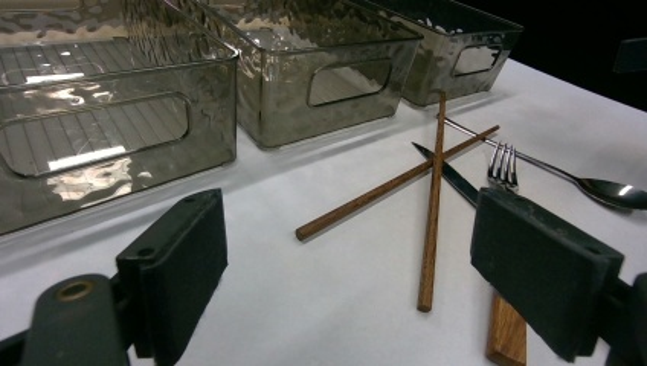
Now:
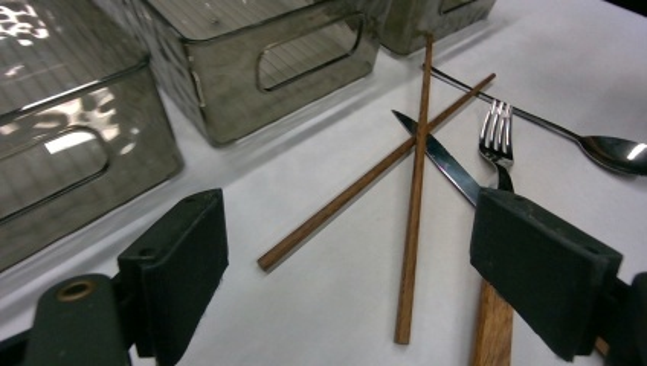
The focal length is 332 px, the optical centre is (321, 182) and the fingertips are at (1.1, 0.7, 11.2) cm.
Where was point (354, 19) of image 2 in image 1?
[386, 63]
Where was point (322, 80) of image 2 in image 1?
[355, 111]
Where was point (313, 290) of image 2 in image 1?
[344, 260]
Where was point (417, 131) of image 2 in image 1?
[434, 155]
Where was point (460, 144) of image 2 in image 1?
[471, 172]
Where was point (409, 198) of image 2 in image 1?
[428, 203]
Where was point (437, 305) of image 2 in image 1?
[455, 286]
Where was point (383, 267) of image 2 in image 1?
[406, 251]
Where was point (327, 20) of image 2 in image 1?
[366, 58]
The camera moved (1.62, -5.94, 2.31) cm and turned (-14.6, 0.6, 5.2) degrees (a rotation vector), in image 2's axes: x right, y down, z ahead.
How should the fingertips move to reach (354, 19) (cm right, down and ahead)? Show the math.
Match in image 1: (386, 63)
Lens distortion: small
Corrected for the turn = (386, 63) rotated by (14.6, -0.6, -5.2) degrees = (375, -51)
Shift in y = -51 - 19 = -70 px
Pixels from centre = -51 - 182 = -233 px
Depth = (focal length * move down - pixels from centre * move ahead) / shift = (332 * (-5.94) - (-233) * 2.31) / (-70) = (-1972.08 - (-538.23)) / (-70) = -1433.85 / (-70) = 20.5 cm
Right of the camera ~ 2.0 cm
Down from the camera ~ -10.2 cm
Offset = (right, down, depth) - fingertips = (2.0, -10.2, 20.5) - (1.1, 0.7, 11.2) = (0.9, -10.9, 9.3) cm
Would closing now pinch that exact spot? no
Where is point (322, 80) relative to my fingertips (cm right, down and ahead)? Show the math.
Match in image 1: (355, 111)
Lens distortion: small
Corrected for the turn = (355, 111) rotated by (14.6, -0.6, -5.2) degrees = (343, 12)
Shift in y = 12 - 80 = -68 px
Pixels from centre = 12 - 182 = -170 px
Depth = (focal length * move down - pixels from centre * move ahead) / shift = (332 * (-5.94) - (-170) * 2.31) / (-68) = (-1972.08 - (-392.7)) / (-68) = -1579.38 / (-68) = 23.2 cm
Right of the camera = (x - centre x) * depth / focal length = (322 - 321) * 23.2 / 332 = 0.1 cm
Down from the camera = (y - centre y) * depth / focal length = (80 - 182) * 23.2 / 332 = -7.1 cm
Offset = (right, down, depth) - fingertips = (0.1, -7.1, 23.2) - (1.1, 0.7, 11.2) = (-1.0, -7.8, 12.0) cm
Would closing now pinch that exact spot? no
